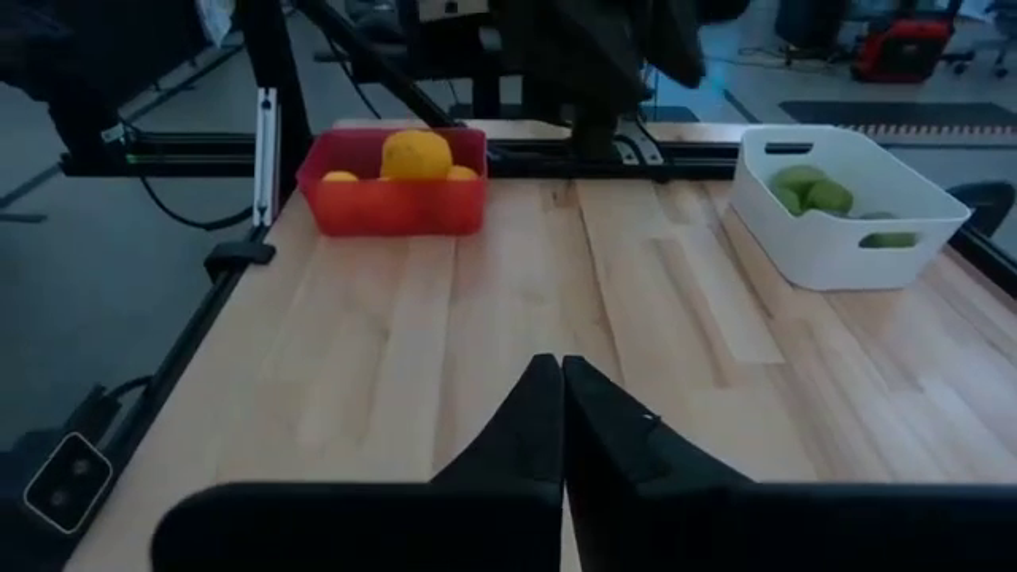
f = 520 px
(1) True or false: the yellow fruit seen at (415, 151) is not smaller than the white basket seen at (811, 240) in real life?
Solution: false
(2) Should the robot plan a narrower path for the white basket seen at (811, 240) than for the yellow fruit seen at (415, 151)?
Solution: no
